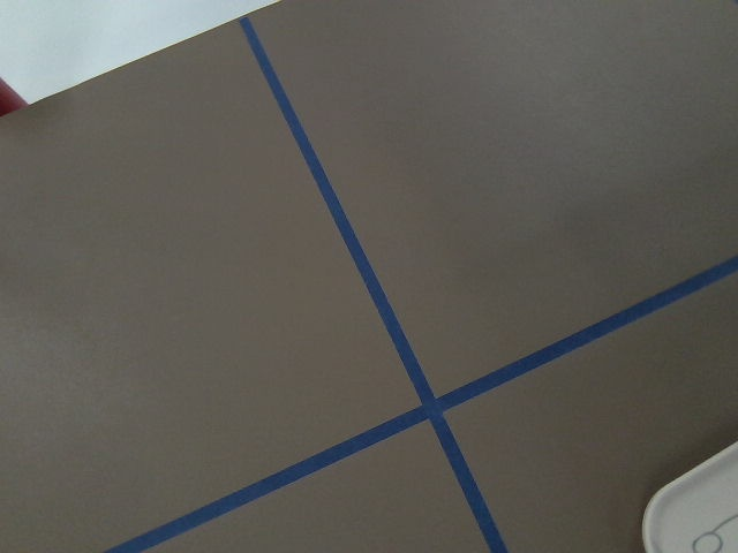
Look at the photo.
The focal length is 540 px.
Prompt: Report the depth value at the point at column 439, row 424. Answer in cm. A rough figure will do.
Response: roughly 39 cm

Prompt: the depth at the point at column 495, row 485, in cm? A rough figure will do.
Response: roughly 37 cm

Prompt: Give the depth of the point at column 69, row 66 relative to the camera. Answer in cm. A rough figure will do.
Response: roughly 62 cm

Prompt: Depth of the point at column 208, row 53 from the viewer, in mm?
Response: roughly 501 mm

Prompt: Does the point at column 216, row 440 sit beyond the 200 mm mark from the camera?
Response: yes

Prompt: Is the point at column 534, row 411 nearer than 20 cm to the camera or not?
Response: no

